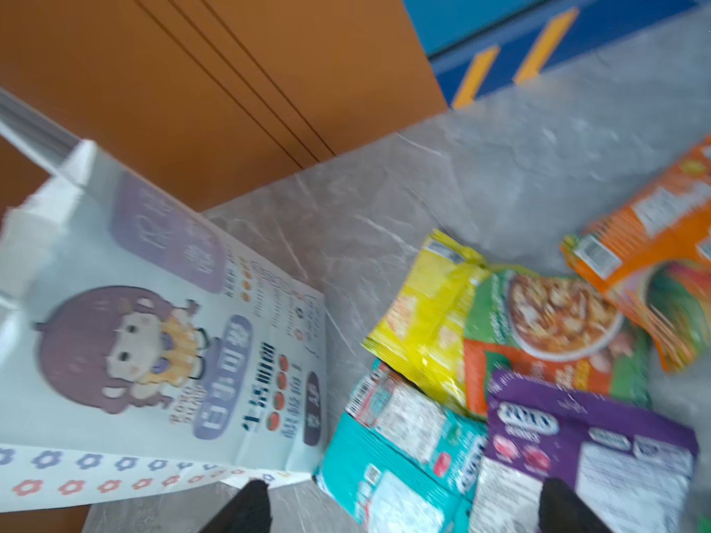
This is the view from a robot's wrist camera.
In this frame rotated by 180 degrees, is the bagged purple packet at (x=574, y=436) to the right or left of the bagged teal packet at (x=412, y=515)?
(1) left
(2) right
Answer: (1) left
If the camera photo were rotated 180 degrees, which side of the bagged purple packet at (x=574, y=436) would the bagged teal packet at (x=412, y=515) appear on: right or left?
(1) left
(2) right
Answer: (2) right
